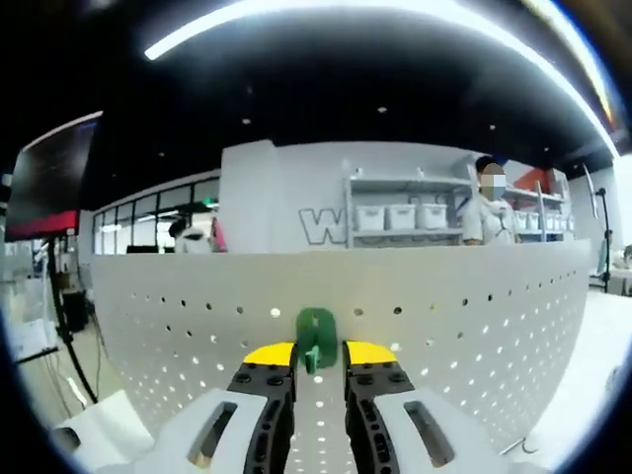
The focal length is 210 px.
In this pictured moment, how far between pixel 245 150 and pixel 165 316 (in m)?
2.988

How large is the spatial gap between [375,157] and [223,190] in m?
2.131

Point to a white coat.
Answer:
(489, 212)

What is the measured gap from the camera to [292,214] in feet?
8.907

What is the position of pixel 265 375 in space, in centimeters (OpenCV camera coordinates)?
(-2.2, 5.3, 7.1)

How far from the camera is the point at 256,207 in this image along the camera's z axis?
256.9 cm

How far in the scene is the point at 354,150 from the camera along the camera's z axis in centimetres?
265.6

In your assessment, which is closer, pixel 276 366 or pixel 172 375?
pixel 276 366

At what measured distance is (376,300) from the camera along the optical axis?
12.1 centimetres

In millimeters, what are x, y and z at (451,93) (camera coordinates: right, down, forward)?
(1455, -1670, 1504)

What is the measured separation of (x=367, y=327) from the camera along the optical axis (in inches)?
4.79

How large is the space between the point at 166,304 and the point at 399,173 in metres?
2.899

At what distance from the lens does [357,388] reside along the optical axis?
0.064 m

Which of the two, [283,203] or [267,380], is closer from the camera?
[267,380]

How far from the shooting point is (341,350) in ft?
0.402

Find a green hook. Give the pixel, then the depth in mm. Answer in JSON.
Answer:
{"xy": [316, 334], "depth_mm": 123}

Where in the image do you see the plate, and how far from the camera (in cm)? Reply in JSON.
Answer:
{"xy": [474, 326], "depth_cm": 11.5}

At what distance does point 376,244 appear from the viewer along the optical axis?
8.022 feet

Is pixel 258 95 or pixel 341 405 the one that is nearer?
pixel 341 405

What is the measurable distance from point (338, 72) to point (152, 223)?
4.371 m
